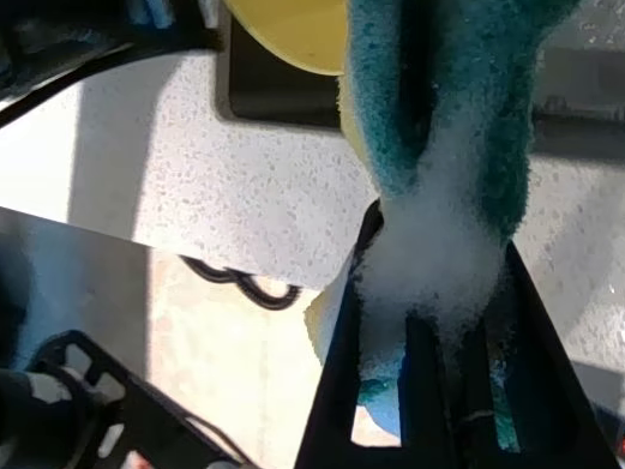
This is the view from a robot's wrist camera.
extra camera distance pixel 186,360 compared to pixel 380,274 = 184 centimetres
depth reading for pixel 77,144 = 63 centimetres
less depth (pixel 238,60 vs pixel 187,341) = pixel 238,60
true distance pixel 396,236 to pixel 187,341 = 188 centimetres
